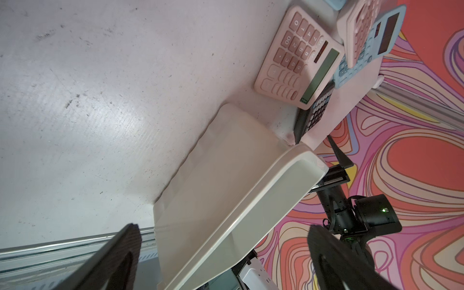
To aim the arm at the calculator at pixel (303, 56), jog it 0.116m right and 0.085m up.
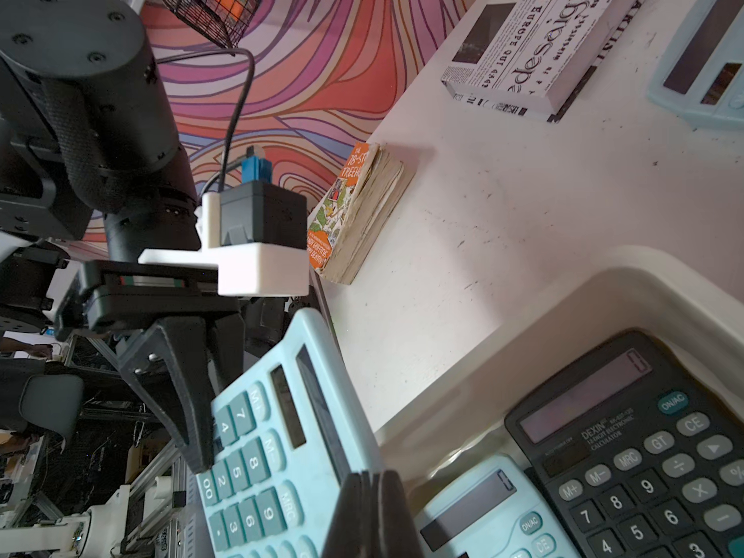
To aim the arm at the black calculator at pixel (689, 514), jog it 0.184m right and 0.107m down.
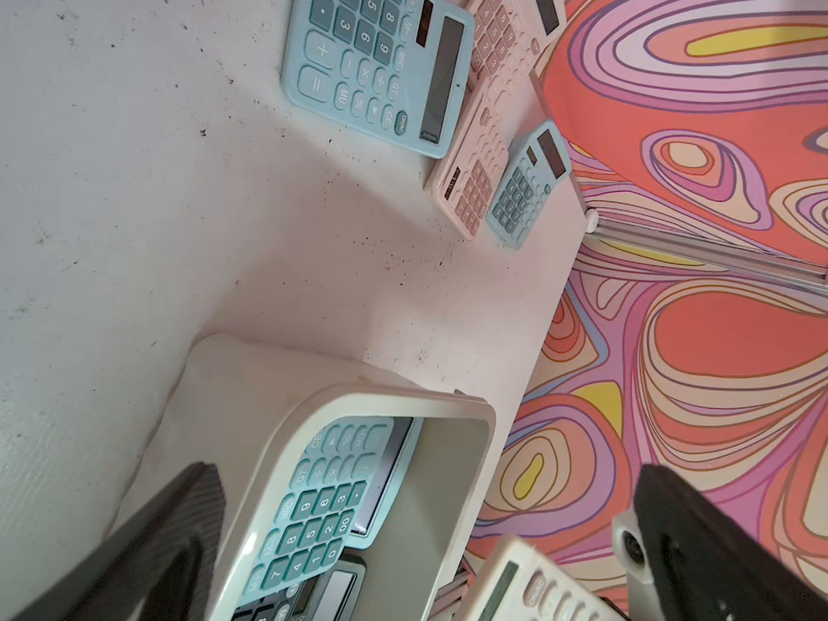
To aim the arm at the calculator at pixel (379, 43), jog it 0.053m left and 0.093m up.
